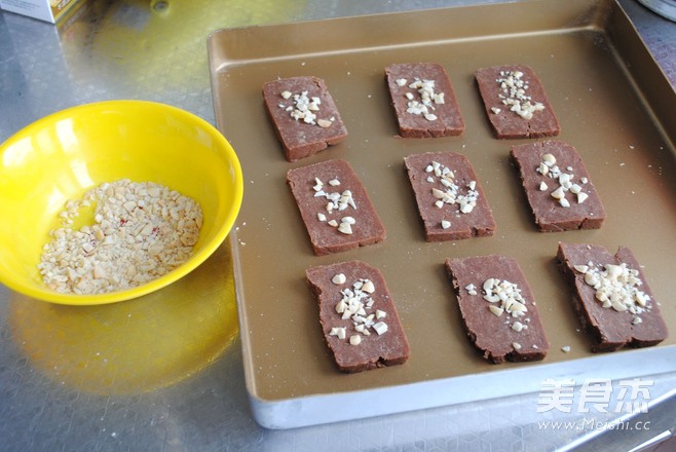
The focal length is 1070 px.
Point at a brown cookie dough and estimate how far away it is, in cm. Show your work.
Location: (358, 316)
Endpoints: (330, 265), (384, 365)
Apparent size = √((384 - 330)² + (365 - 265)²) = 114 px
Actual size ≈ 6.0 cm
Depth = focal length × actual size / apparent size = 1070 × 6.0 / 114 = 56.3 cm
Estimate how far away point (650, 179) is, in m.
0.642
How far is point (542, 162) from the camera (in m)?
0.637
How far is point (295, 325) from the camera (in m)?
0.567
